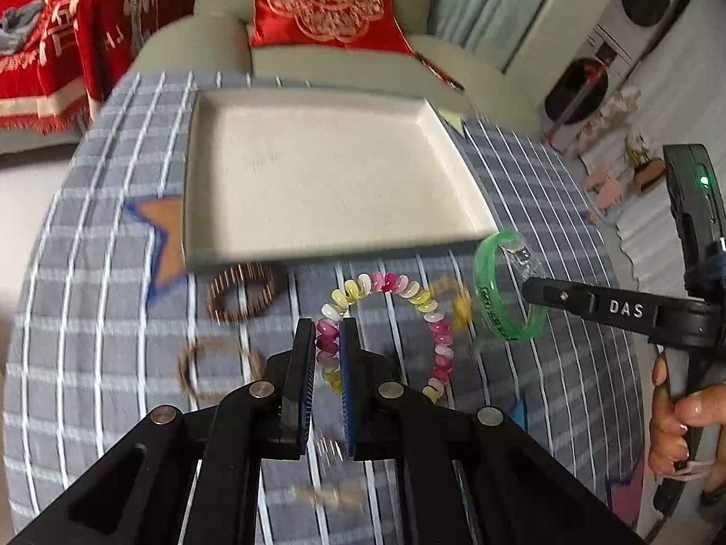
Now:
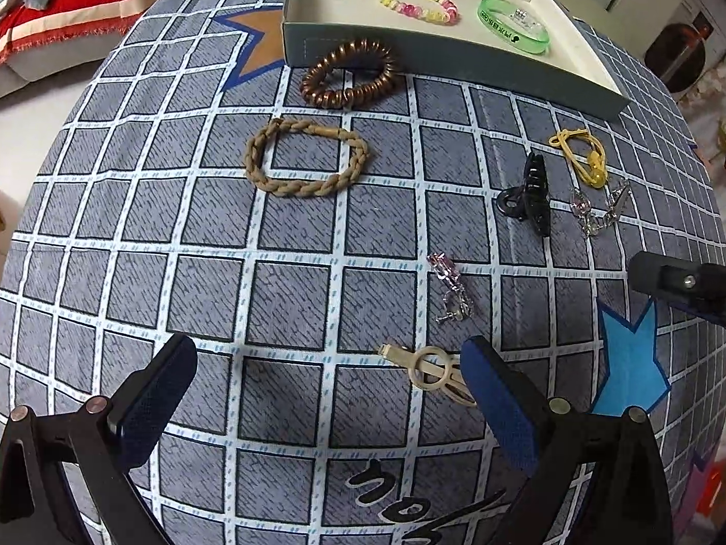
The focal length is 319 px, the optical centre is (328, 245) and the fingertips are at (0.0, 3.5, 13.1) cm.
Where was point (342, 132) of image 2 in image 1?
[241, 348]
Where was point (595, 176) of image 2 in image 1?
[458, 322]
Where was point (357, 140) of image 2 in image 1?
[253, 353]
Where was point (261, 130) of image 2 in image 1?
[183, 350]
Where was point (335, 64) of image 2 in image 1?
[229, 282]
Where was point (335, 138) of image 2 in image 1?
[237, 353]
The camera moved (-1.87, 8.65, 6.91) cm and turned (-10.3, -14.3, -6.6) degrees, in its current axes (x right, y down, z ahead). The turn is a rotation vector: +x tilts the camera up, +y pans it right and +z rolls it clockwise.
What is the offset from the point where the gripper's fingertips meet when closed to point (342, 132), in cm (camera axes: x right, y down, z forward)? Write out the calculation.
In image 1: (241, 348)
Lens distortion: too large to triangulate
Estimated depth ≈ 15.6 cm
Right of the camera ≈ 0.7 cm
Down from the camera ≈ -5.8 cm
Offset = (right, down, depth) - fingertips = (0.7, -5.8, 15.6) - (0.0, 3.5, 13.1) = (0.7, -9.3, 2.5) cm
Would the fingertips close on that exact spot? no
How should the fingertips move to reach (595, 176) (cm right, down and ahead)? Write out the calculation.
In image 1: (458, 322)
Lens distortion: too large to triangulate
Estimated depth ≈ 15.8 cm
Right of the camera ≈ 18.3 cm
Down from the camera ≈ -4.8 cm
Offset = (right, down, depth) - fingertips = (18.3, -4.8, 15.8) - (0.0, 3.5, 13.1) = (18.3, -8.3, 2.7) cm
Would the fingertips close on that exact spot? no
